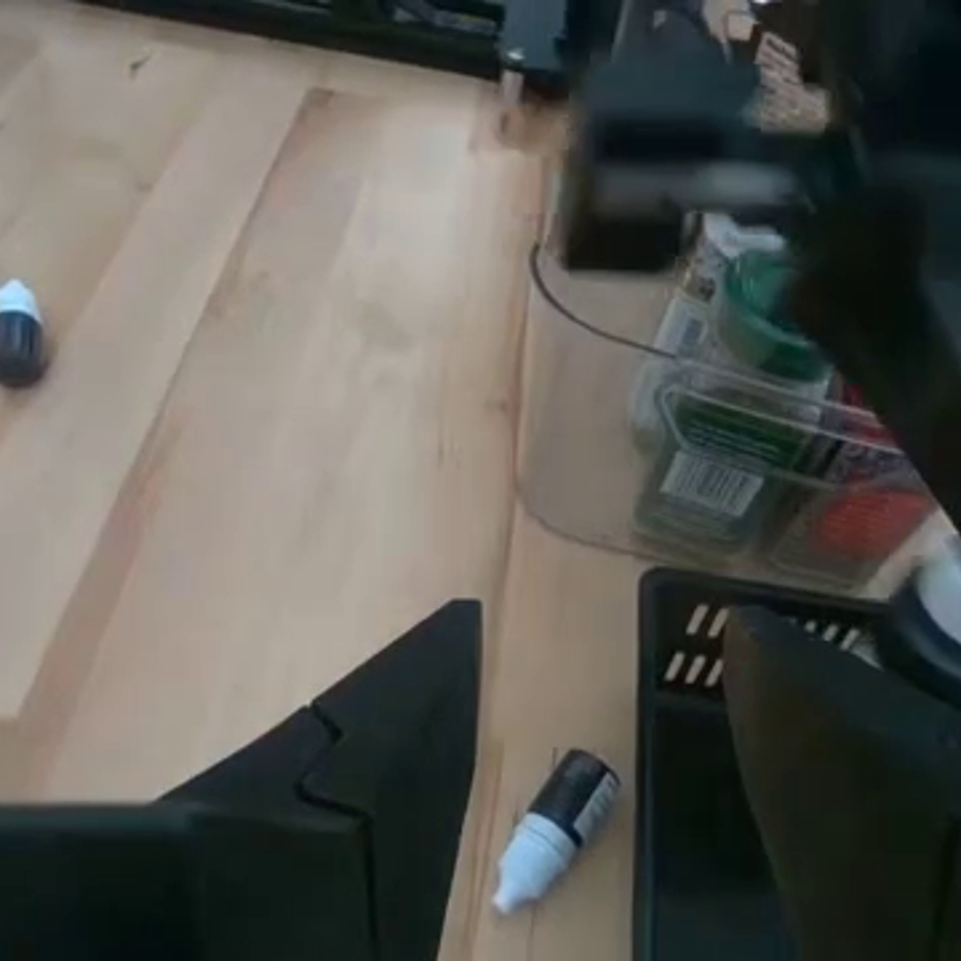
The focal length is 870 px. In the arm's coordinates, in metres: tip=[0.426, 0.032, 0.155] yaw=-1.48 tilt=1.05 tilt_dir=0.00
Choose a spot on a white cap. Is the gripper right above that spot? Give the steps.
White cap: pixel (537, 855)
Going straight down, the gripper lands at: (483, 932)
Gap right in the picture ≈ 0.014 m
Gap up in the picture ≈ 0.017 m
Picture right, in the arm's axes = (cos(yaw), sin(yaw)) = (cos(-1.48), sin(-1.48)) = (0.091, -0.996)
Picture up, in the arm's axes = (-sin(yaw), cos(yaw)) = (0.996, 0.091)
Move = gap right · picture right + gap up · picture up = 0.014 · (0.091, -0.996) + 0.017 · (0.996, 0.091) = (0.018, -0.012) m
New position = tip + move = (0.426, 0.032) + (0.018, -0.012) = (0.444, 0.020) m
Distance to move = √(0.018² + (-0.012)²) = 0.022 m
Lined up (within 0.02 m)? 0.022 ≥ 0.02, so no
